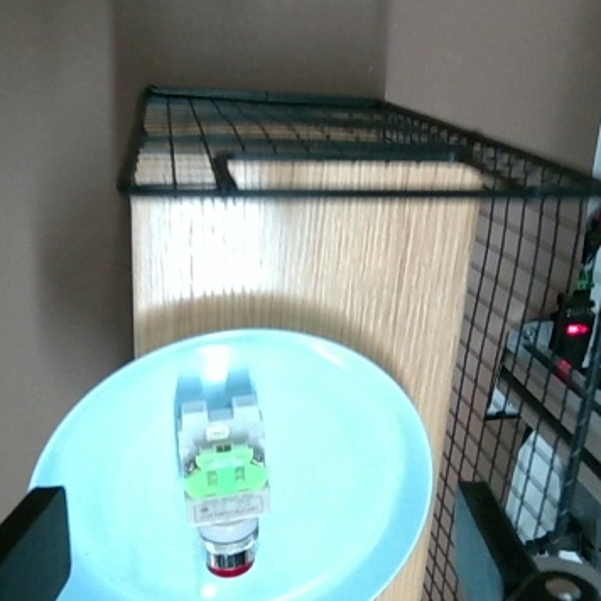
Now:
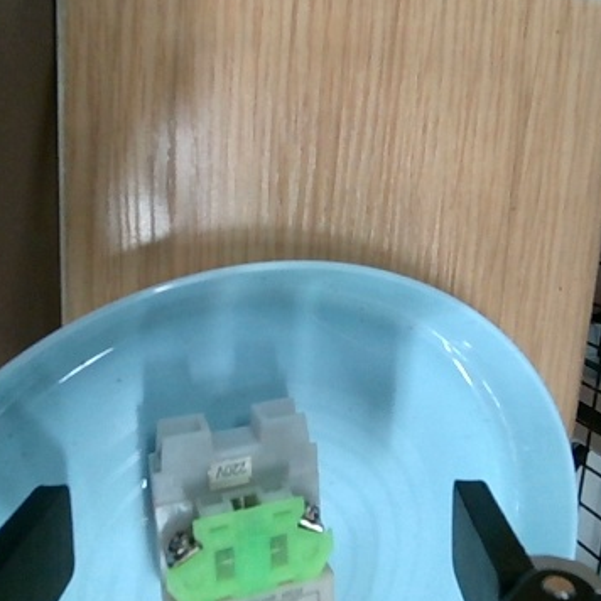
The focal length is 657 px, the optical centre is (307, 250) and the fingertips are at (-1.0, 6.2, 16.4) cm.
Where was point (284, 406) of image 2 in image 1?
[249, 400]
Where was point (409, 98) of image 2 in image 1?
[329, 229]
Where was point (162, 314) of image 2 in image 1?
[186, 351]
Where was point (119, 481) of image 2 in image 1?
[163, 431]
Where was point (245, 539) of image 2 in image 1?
[222, 467]
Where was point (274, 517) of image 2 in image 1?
[236, 457]
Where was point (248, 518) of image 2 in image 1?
[223, 457]
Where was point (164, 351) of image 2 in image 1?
[188, 369]
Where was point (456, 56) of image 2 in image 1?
[359, 204]
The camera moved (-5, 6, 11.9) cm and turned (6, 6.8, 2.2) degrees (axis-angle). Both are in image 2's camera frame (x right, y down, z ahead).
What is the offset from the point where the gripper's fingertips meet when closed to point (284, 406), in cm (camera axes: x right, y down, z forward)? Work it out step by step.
In image 1: (249, 400)
Lens distortion: small
Corrected for the turn = (249, 400) rotated by (-6, -6.8, -2.2) degrees = (174, 482)
Disparity in x = 174 - 284 = -110 px
Pixels from centre = 174 - 307 = -133 px
Depth = (focal length * move right - pixels from centre * move ahead) / disparity = (657 * (-5) - (-133) * 11.9) / (-110) = (-3285 - (-1582.7)) / (-110) = -1702.3 / (-110) = 15.5 cm
Right of the camera = (x - centre x) * depth / focal length = (284 - 307) * 15.5 / 657 = -0.5 cm
Down from the camera = (y - centre y) * depth / focal length = (406 - 250) * 15.5 / 657 = 3.7 cm
From the fingertips = (right, down, depth) - fingertips = (-0.5, 3.7, 15.5) - (-1.0, 6.2, 16.4) = (0.5, -2.5, -0.9) cm
Between the fingers? no
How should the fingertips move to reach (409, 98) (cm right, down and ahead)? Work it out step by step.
In image 1: (329, 229)
Lens distortion: small
Corrected for the turn = (329, 229) rotated by (-6, -6.8, -2.2) degrees = (251, 299)
Disparity in y = 299 - 98 = 201 px
Pixels from centre = 299 - 250 = 49 px
Depth = (focal length * move down - pixels from centre * move ahead) / disparity = (657 * 6 - 49 * 11.9) / 201 = (3942 - 583.1) / 201 = 3358.9 / 201 = 16.7 cm
Right of the camera = (x - centre x) * depth / focal length = (409 - 307) * 16.7 / 657 = 2.6 cm
Down from the camera = (y - centre y) * depth / focal length = (98 - 250) * 16.7 / 657 = -3.9 cm
From the fingertips = (right, down, depth) - fingertips = (2.6, -3.9, 16.7) - (-1.0, 6.2, 16.4) = (3.6, -10.1, 0.3) cm
Between the fingers? no
